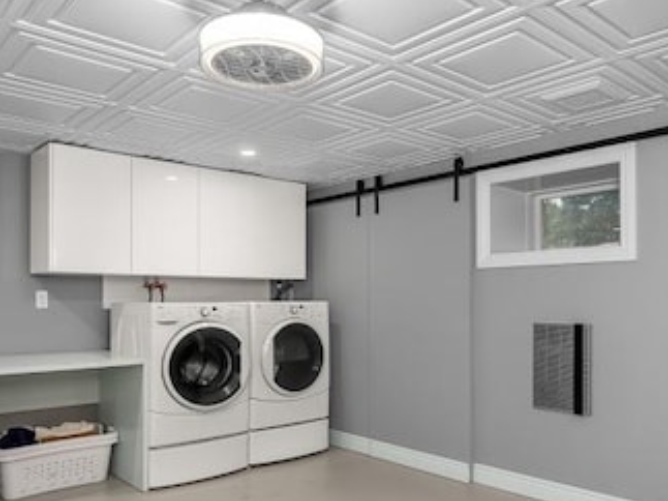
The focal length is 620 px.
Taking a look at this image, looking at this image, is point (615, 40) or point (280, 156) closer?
point (615, 40)

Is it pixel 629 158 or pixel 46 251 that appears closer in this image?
pixel 629 158

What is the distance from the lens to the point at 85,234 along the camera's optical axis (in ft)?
13.2

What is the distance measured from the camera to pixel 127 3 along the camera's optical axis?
7.17ft

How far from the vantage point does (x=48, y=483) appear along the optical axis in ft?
12.4

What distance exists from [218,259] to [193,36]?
236cm

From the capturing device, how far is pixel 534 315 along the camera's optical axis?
3676 millimetres

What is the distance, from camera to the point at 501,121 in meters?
3.42

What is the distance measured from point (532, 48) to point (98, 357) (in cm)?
312

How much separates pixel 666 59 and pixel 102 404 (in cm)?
396

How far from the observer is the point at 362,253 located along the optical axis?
15.8ft

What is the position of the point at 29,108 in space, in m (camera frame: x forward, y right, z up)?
(3.31, -1.54, 0.70)

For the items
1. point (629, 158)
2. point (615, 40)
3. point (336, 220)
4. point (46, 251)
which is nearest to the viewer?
point (615, 40)

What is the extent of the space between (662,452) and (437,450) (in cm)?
150

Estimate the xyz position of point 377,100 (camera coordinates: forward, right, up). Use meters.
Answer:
(3.11, 0.22, 0.72)

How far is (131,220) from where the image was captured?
13.7ft

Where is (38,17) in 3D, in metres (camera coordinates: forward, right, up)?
(2.31, -1.03, 0.80)

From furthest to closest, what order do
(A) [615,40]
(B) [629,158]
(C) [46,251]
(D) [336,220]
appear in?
(D) [336,220]
(C) [46,251]
(B) [629,158]
(A) [615,40]

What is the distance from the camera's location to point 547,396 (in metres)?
3.55

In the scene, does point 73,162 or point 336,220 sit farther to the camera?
point 336,220

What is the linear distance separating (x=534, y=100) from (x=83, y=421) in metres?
3.54

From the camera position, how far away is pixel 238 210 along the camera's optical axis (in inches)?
186

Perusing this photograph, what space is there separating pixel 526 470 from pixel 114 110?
3095 mm
